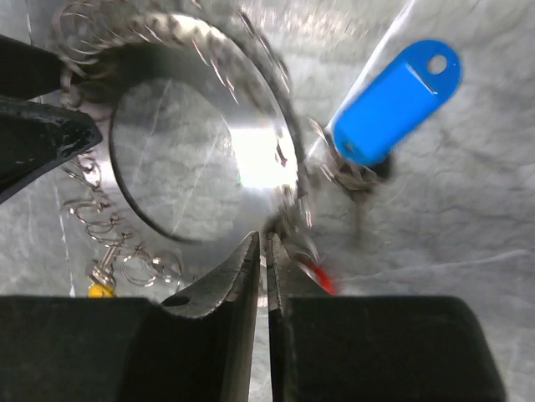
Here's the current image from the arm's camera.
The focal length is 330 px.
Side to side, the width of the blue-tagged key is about 2.1cm.
